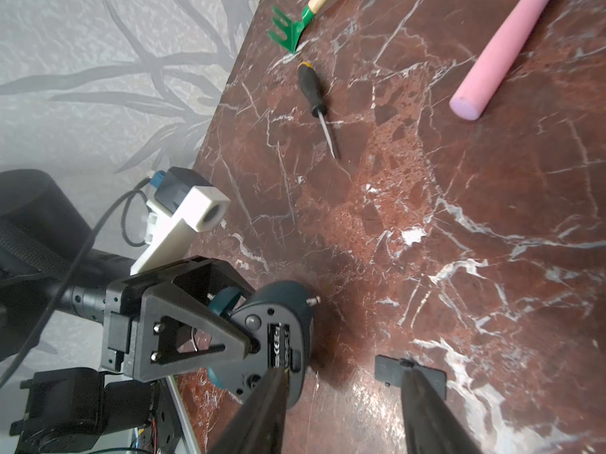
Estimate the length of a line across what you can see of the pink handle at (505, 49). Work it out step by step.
True size: about 2.2 cm
Endpoints: (490, 40), (516, 56)
Size in pixels = sqrt((516 - 490)^2 + (56 - 40)^2) = 31 px
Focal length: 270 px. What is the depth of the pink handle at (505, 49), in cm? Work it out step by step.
Distance = focal length * true size / size in pixels = 270 * 2.2 / 31 = 19.2 cm
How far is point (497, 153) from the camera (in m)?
0.203
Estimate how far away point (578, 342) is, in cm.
15.1
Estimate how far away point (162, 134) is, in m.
0.595
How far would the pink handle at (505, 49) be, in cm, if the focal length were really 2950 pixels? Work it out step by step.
Distance = focal length * true size / size in pixels = 2950 * 2.2 / 31 = 209.4 cm
